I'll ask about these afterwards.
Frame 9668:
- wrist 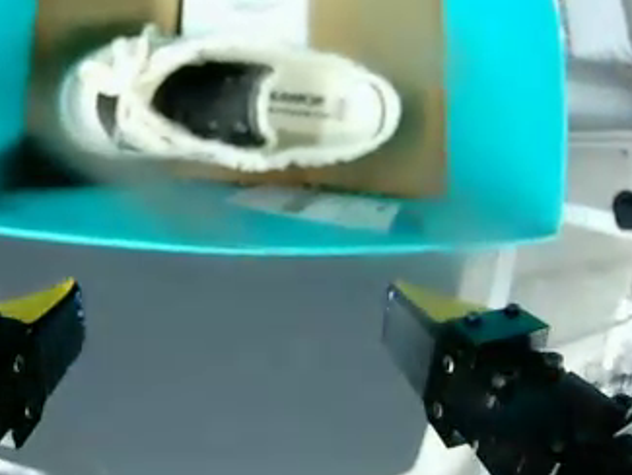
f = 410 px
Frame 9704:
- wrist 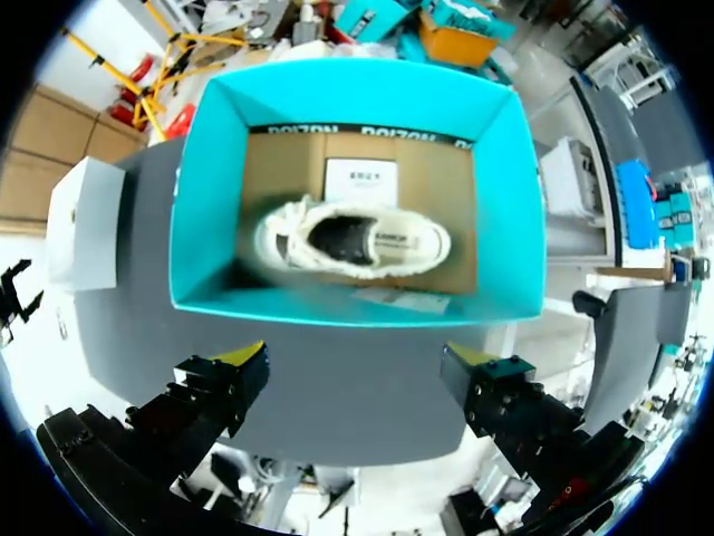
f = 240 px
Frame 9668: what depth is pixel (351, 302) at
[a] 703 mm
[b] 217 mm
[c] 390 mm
[c]
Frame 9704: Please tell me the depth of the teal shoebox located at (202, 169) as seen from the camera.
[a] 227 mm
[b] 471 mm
[a]
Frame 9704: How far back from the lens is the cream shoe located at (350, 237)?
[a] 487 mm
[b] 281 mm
[b]
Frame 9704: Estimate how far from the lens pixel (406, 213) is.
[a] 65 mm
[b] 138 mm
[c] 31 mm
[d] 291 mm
[d]
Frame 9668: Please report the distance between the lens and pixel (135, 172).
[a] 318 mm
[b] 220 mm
[a]
